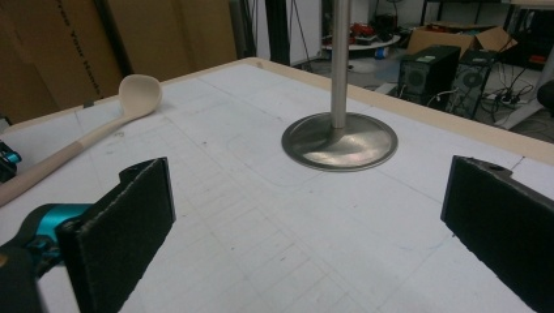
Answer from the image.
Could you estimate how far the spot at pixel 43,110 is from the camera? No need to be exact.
126 centimeters
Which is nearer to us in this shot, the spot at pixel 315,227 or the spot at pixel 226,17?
the spot at pixel 315,227
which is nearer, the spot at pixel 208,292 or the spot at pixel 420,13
the spot at pixel 208,292
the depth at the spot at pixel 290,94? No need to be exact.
51 centimeters
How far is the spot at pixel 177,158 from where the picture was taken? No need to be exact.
37 centimeters
